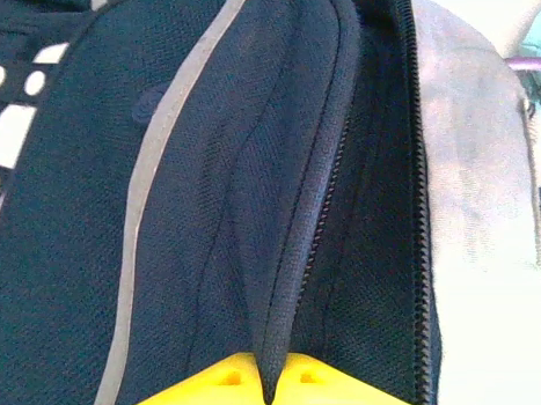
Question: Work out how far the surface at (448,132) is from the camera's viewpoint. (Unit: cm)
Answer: 10.8 cm

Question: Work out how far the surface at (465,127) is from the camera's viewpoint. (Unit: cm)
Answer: 10.9 cm

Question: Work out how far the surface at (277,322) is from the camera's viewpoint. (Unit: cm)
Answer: 8.4 cm

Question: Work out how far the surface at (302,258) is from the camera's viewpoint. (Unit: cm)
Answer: 8.8 cm

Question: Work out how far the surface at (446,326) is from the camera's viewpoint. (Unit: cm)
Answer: 9.4 cm

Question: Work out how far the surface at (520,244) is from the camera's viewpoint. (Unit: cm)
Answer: 9.8 cm

